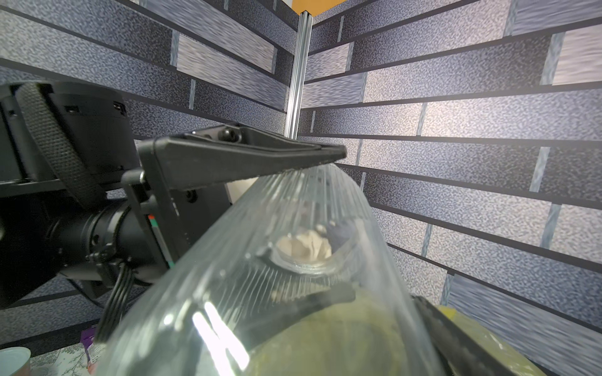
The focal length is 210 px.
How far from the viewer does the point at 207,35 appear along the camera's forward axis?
1.829 ft

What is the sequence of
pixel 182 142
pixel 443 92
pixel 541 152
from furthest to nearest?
pixel 443 92
pixel 541 152
pixel 182 142

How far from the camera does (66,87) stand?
0.403 feet

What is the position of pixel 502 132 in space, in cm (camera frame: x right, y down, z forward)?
(37.5, -10.1, 39.7)

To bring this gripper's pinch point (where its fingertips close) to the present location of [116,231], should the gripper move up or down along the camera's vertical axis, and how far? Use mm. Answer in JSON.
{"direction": "up", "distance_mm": 26}

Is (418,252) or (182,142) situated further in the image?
(418,252)

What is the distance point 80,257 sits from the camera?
0.139m

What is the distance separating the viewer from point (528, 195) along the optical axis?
0.370 meters

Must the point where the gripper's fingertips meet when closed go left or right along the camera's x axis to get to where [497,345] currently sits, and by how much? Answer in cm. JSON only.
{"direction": "right", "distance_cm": 17.3}

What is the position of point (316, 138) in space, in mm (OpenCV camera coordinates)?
(45, -164, 720)

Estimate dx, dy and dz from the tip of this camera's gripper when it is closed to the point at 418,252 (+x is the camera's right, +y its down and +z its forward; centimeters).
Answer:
(26.6, 8.6, 39.5)

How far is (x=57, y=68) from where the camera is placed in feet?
1.319

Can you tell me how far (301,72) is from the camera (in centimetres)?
76.3

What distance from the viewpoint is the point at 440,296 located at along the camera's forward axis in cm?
45.8

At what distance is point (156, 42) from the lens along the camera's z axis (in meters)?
0.490

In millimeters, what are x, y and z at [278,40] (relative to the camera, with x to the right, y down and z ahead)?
(-86, -466, 703)

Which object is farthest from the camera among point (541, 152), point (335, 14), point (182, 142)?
point (335, 14)

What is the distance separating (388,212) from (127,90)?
672 millimetres

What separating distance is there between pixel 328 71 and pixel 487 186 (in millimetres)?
533

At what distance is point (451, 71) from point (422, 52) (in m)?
0.087

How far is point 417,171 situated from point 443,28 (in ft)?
0.991

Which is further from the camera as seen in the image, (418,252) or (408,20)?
(408,20)

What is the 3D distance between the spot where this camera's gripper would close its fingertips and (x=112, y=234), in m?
0.130

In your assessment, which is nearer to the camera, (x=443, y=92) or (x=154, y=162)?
(x=154, y=162)

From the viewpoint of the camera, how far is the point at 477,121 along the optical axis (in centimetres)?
42.4

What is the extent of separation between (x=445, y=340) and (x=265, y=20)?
0.816 meters

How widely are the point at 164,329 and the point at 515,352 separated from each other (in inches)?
10.95
